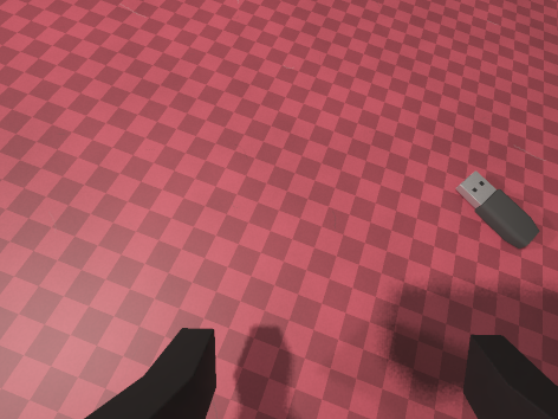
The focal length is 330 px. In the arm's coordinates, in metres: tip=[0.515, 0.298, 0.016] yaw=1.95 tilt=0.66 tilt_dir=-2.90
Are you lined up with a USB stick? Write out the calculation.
USB stick: at (498, 211)
Going straight down, the gripper lands at: (322, 356)
Gap right in the image: about 0.072 m
Gap up in the image: about 0.055 m
Image right, in the arm's axes = (cos(yaw), sin(yaw)) = (cos(1.95), sin(1.95)) = (-0.370, 0.929)
Image up, in the arm's axes = (-sin(yaw), cos(yaw)) = (-0.929, -0.370)
Move = gap right * image right + gap up * image up = 0.072 * (-0.370, 0.929) + 0.055 * (-0.929, -0.370) = (-0.078, 0.047) m
Goal = tip + move = (0.515, 0.298) + (-0.078, 0.047) = (0.437, 0.345) m
Distance to move = sqrt((-0.078)^2 + 0.047^2) = 0.091 m
Lined up (within 0.02 m)? 0.091 >= 0.02, so no
